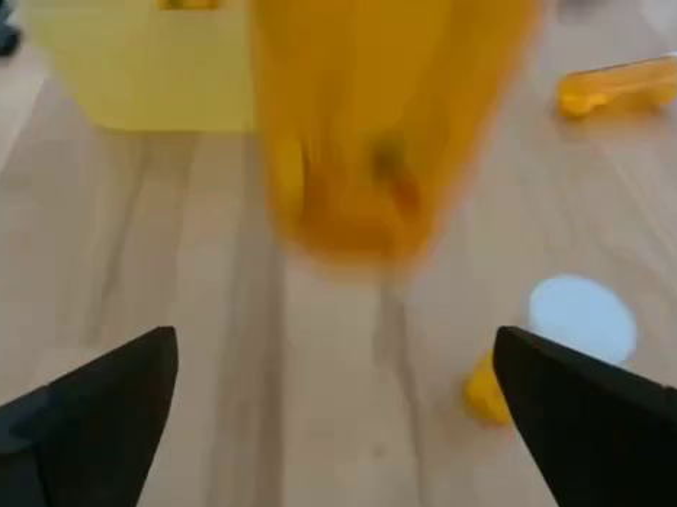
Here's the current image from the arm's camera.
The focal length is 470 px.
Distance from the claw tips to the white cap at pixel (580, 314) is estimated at 0.064 m.
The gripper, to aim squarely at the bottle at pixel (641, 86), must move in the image up.
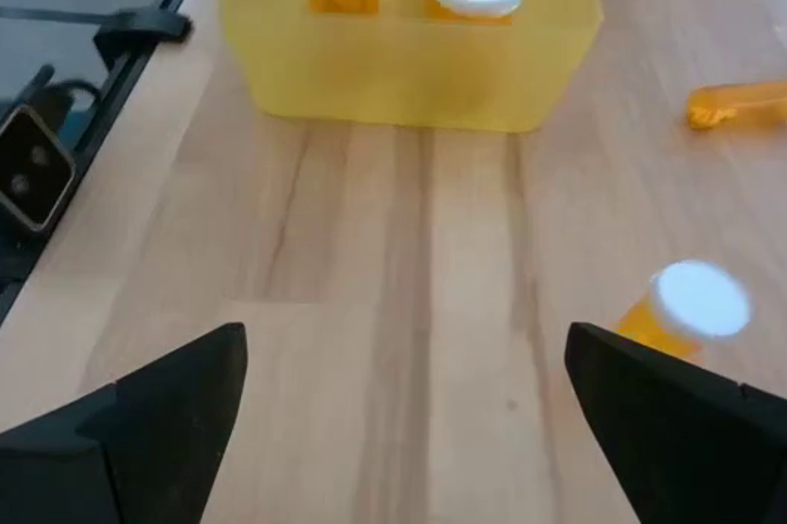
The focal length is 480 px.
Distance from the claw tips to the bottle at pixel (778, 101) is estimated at 0.291 m.
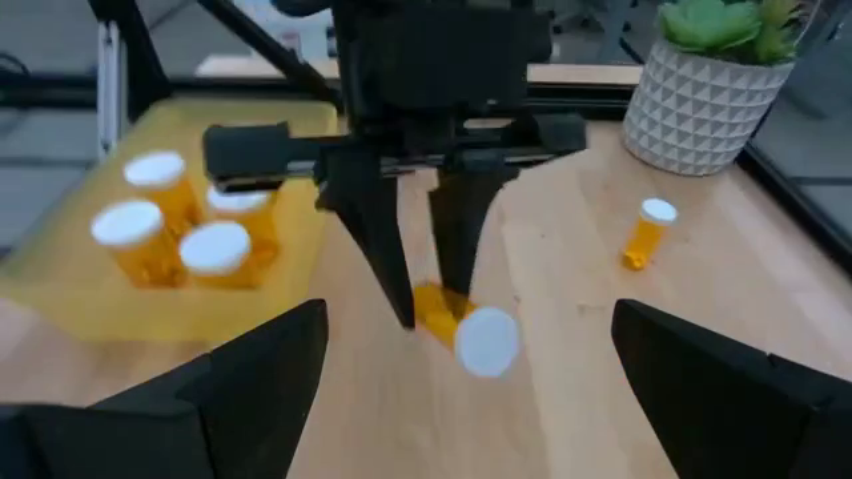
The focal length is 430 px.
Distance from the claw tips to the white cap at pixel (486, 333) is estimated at 0.060 m.
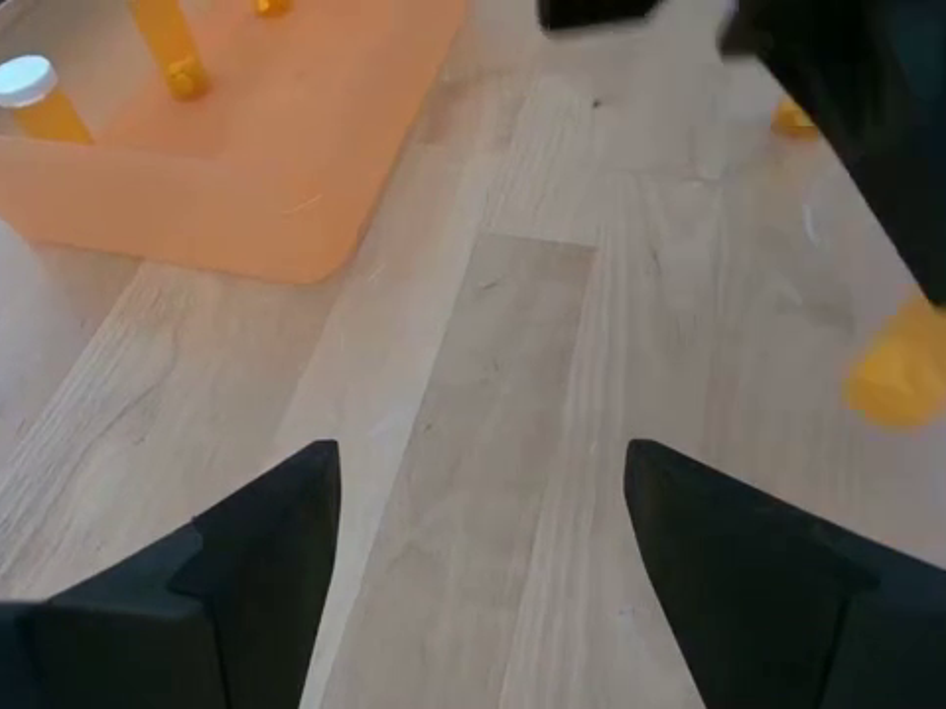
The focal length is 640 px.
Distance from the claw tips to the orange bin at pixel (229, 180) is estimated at 0.146 m.
